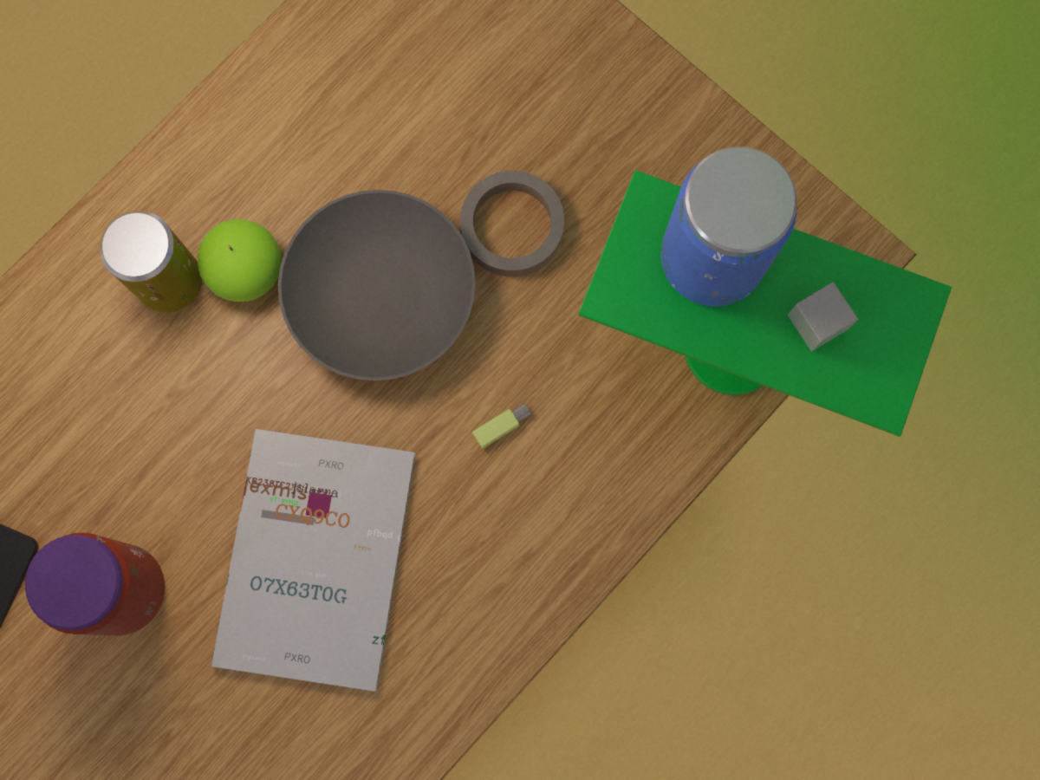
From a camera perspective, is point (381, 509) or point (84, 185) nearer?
point (381, 509)

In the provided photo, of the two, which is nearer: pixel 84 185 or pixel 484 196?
pixel 484 196

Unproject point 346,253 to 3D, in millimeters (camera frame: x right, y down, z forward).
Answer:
(-169, -133, 1342)

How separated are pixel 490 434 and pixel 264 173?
1.136 ft

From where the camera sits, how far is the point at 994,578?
2.053 meters

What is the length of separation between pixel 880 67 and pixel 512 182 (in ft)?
3.579

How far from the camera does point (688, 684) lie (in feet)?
6.640

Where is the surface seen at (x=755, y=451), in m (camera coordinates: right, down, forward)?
(0.357, 0.094, 2.088)

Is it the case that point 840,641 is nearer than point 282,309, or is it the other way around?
point 282,309

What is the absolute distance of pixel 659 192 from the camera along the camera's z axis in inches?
46.05

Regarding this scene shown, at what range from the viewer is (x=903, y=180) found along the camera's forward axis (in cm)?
216.8

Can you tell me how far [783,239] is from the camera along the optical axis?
102.2 cm

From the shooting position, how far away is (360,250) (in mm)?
1344

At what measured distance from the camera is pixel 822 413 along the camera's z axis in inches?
82.63

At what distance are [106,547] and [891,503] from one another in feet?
4.235

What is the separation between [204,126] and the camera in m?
1.374

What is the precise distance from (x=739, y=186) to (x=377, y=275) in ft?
1.469
